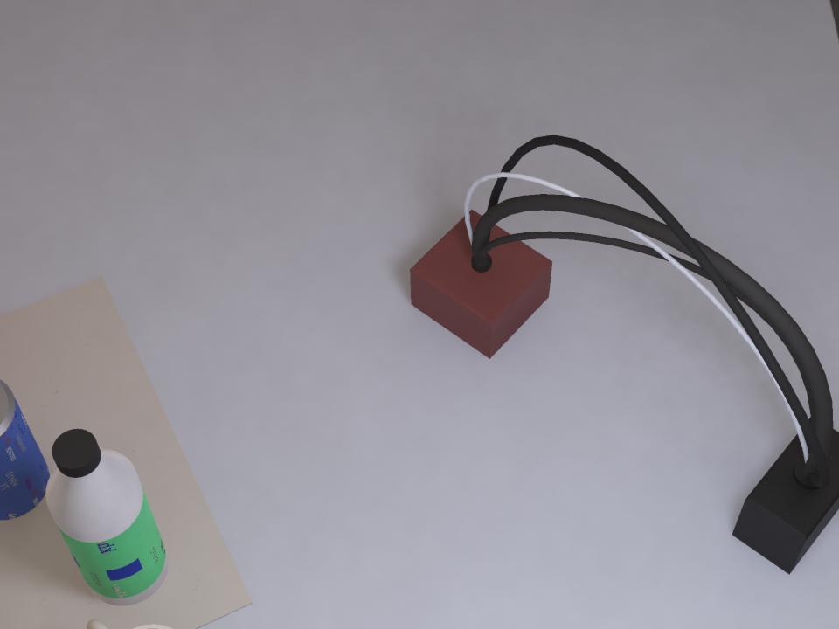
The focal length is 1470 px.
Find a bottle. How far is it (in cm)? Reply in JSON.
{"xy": [106, 520], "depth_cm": 100.3}
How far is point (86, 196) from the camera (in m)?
1.34
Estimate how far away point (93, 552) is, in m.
1.03
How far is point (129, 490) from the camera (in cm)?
101.2
